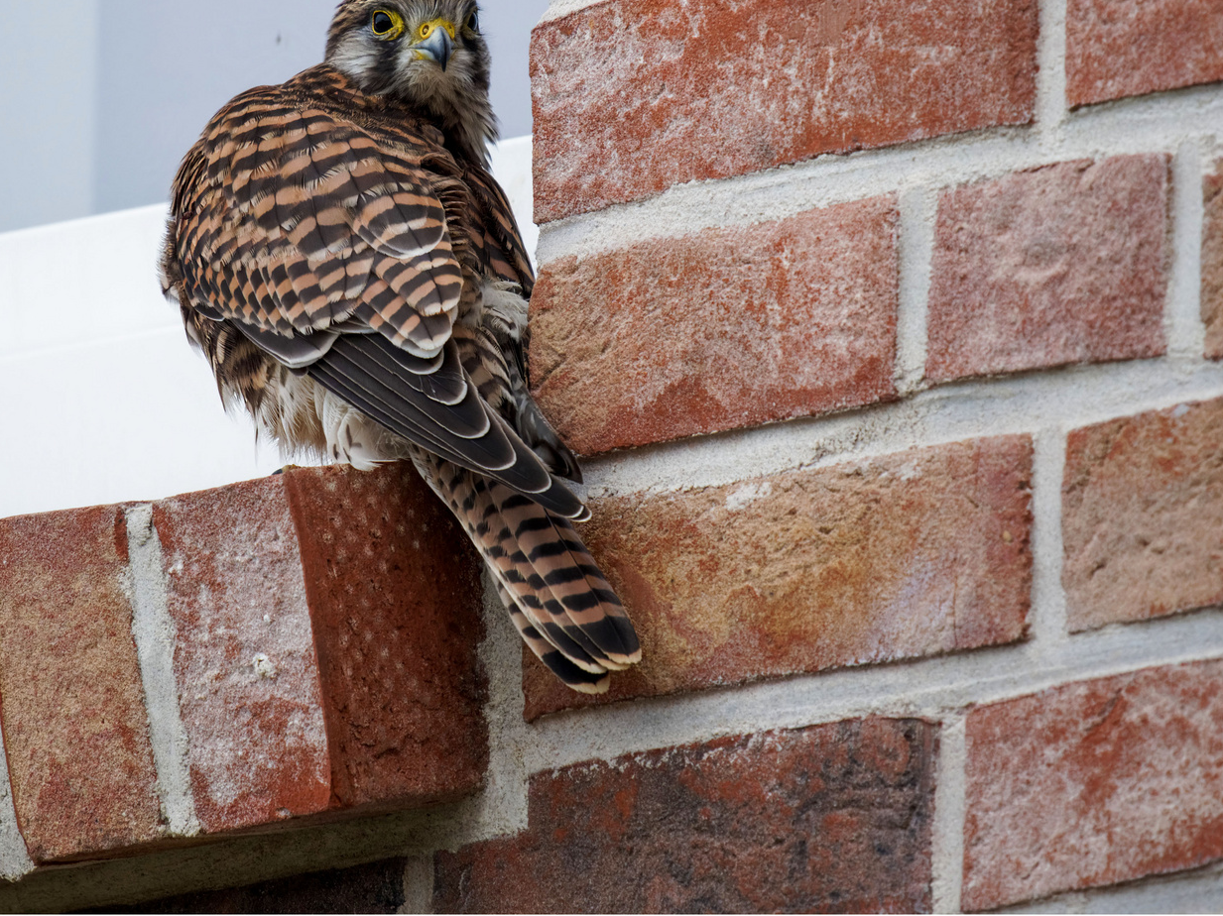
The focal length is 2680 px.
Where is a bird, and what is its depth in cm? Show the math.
Pixel: (391, 296)
Edge pixels: (301, 72), (577, 688)
Span in the image = √((577 - 301)² + (688 - 72)²) = 675 px
True span ≈ 25.8 cm
Depth = focal length × true span / span in the image = 2680 × 25.8 / 675 = 102.4 cm
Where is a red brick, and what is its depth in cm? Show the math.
Pixel: (816, 566)
Edge pixels: (528, 662), (1029, 523)
Span in the image = √((1029 - 528)² + (662 - 523)²) = 520 px
True span ≈ 16.3 cm
Depth = focal length × true span / span in the image = 2680 × 16.3 / 520 = 84.0 cm
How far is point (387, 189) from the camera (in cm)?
101.8
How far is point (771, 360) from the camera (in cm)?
85.7
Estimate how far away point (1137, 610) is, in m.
0.788
